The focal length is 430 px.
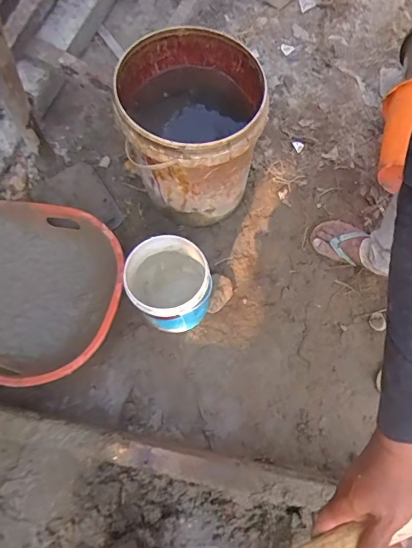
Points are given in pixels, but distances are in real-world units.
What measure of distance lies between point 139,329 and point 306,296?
16.76 inches

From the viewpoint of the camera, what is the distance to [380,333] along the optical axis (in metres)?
1.044

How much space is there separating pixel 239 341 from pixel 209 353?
0.080 metres

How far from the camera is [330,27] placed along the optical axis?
1.368 m

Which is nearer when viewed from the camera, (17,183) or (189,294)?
(189,294)

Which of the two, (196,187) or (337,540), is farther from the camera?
(196,187)

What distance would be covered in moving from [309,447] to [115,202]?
2.549ft

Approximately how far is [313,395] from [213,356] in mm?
256

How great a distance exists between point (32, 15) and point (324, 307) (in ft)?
3.322

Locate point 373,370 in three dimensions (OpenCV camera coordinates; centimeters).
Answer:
(41.2, 23.9, 101.3)

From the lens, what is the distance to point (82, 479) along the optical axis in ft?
3.102

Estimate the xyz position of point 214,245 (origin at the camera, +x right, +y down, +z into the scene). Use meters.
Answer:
(0.026, -0.074, 1.131)

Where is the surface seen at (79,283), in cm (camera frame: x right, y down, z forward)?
(-30.9, 2.3, 109.2)

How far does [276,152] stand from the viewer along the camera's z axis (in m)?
1.224

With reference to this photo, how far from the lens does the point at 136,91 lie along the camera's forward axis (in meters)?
0.930

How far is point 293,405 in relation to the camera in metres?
0.988

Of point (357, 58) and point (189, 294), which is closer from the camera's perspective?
point (189, 294)

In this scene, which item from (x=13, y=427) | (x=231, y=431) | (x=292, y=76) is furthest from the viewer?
(x=292, y=76)

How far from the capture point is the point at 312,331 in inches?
41.40

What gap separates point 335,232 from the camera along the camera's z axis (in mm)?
1111

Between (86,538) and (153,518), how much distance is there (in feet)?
0.421

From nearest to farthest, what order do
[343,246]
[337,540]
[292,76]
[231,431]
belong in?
[337,540]
[231,431]
[343,246]
[292,76]

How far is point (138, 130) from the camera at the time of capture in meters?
0.838
